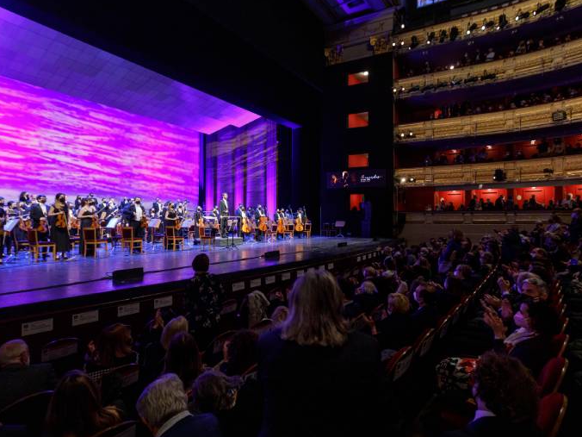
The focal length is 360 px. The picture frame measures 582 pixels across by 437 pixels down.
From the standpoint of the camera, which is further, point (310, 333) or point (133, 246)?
point (133, 246)

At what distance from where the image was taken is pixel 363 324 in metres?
2.90

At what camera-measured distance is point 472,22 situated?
15.7 meters

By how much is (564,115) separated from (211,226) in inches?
542

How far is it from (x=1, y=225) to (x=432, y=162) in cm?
1575

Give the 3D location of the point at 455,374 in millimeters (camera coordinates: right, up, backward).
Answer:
(1126, -1069, -2394)

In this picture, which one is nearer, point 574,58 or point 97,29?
point 97,29

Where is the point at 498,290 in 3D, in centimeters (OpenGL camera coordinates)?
(331, -116, -555)

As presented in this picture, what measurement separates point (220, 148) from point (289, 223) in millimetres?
6368

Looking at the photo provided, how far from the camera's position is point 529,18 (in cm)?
1372

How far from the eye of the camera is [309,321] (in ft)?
3.94

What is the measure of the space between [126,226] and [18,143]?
505 centimetres

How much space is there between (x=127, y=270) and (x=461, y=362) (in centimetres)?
376

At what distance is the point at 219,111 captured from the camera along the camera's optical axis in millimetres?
16261

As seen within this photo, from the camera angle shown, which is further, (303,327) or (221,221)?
(221,221)

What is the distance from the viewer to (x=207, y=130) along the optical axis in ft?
57.6

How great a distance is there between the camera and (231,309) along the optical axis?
4.55 meters

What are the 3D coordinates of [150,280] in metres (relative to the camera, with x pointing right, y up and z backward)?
(-1.74, -0.77, -4.53)

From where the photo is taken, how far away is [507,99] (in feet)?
51.8

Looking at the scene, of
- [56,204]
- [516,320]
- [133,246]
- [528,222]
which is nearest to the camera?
[516,320]

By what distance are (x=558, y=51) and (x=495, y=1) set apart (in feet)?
17.0

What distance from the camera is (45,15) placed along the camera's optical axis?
749 cm

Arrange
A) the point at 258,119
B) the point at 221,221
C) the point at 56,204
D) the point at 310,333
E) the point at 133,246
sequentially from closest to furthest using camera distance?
the point at 310,333
the point at 56,204
the point at 133,246
the point at 221,221
the point at 258,119
